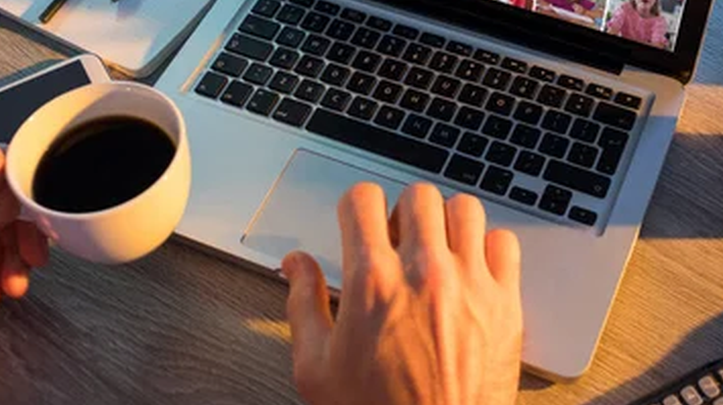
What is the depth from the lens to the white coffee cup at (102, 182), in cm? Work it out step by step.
Opposite edges: (5, 171), (191, 171)
Actual span across the view ≈ 12.5 cm
Span in pixels = 191 − 5 = 186 px
Focal length ≈ 1050 px
Distance from the camera = focal length × actual span / span in pixels = 1050 × 12.5 / 186 = 70.6 cm
